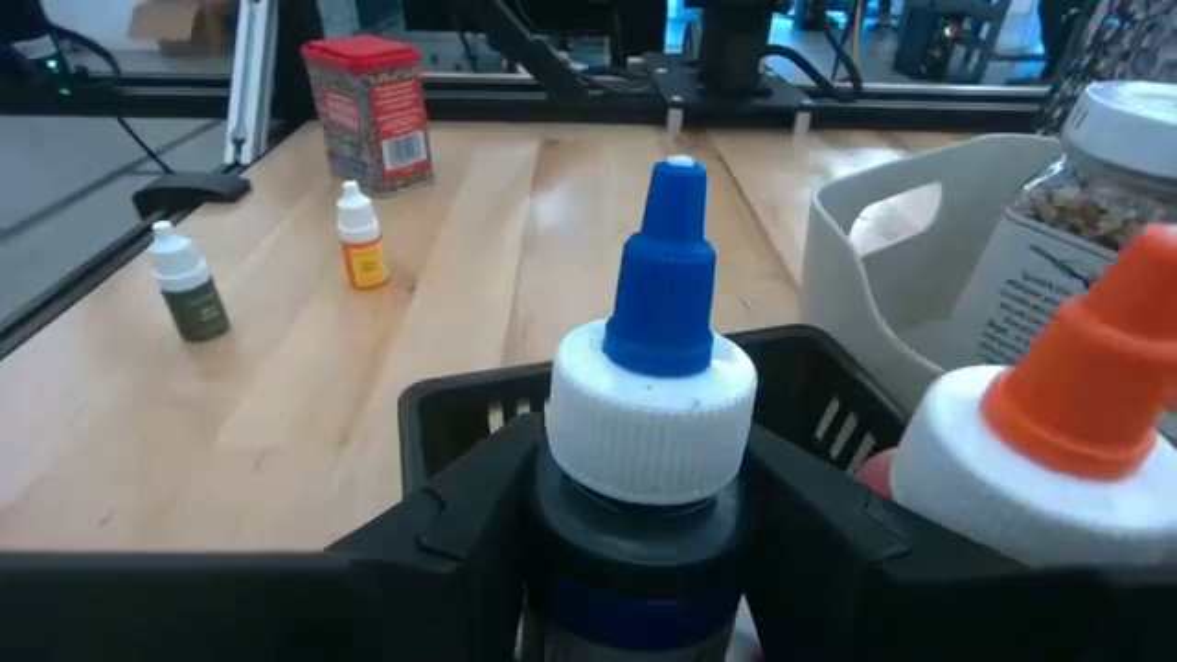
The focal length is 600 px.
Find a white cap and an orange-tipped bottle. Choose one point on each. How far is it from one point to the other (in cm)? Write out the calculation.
White cap: pixel (181, 267), depth ≈ 22.7 cm
Orange-tipped bottle: pixel (1036, 466), depth ≈ 6.6 cm
Gap across the image ≈ 20.9 cm
Depth gap = 22.7 − 6.6 = 16.1 cm
Distance = √(gap across the image² + depth gap²) = √(20.9² + 16.1²) = 26.4 cm
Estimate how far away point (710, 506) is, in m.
0.079
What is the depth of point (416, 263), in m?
0.298
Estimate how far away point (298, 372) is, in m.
0.228
